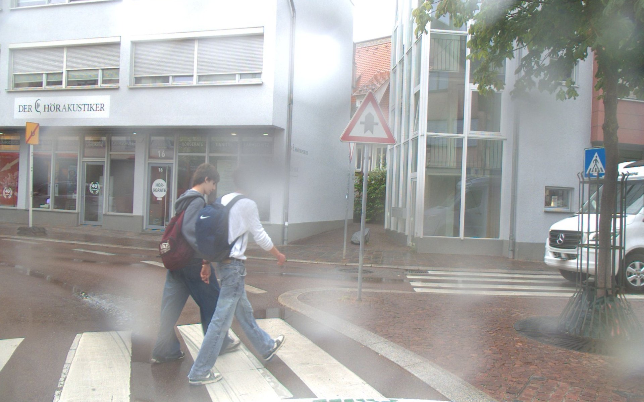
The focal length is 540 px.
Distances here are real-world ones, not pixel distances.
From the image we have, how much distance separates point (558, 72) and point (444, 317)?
10.8 ft

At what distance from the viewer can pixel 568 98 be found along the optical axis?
8.28 m

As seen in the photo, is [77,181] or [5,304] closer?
[5,304]

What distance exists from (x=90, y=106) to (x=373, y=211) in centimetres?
1365

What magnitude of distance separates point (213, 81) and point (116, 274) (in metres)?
8.25

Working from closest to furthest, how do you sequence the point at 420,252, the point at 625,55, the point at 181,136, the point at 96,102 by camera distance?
1. the point at 625,55
2. the point at 420,252
3. the point at 96,102
4. the point at 181,136

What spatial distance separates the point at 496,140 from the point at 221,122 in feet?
28.4

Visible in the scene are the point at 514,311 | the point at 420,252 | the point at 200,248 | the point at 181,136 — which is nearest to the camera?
the point at 200,248

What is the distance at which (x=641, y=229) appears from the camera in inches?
400

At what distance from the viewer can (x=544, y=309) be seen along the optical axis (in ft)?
25.1

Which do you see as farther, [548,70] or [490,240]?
[490,240]

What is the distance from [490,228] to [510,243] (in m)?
1.75

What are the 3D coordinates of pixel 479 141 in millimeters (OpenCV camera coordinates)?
(5375, -1898, 19168)

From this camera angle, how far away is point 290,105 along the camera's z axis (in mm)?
16821

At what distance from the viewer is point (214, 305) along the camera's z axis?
4.58 meters

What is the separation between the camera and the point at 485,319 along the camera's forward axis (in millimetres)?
6924

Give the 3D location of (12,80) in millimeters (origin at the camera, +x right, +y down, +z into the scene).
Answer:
(-10993, -3920, 18943)

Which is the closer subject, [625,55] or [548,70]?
[625,55]

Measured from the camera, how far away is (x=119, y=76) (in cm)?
1752

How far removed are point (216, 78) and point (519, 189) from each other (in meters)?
9.51

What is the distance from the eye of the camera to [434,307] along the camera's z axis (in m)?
7.71

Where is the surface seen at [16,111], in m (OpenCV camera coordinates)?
(-10.74, -2.84, 18.70)

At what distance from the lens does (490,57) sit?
7.42 metres
